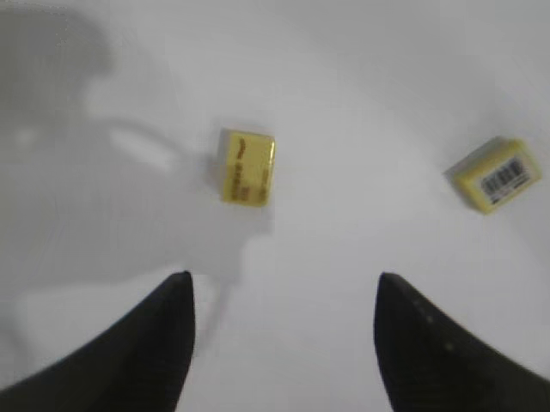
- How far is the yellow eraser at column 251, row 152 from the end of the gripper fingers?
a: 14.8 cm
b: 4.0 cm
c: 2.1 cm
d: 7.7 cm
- d: 7.7 cm
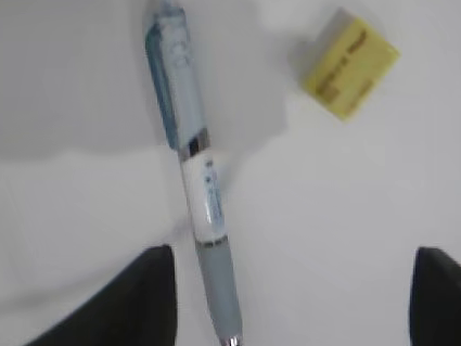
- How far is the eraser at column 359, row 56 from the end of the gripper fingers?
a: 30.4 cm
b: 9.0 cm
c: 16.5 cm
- b: 9.0 cm
